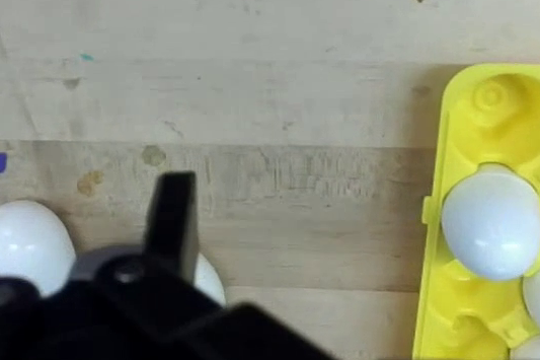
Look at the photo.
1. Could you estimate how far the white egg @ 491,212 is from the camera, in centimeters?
32.5
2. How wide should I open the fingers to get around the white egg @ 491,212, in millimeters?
46
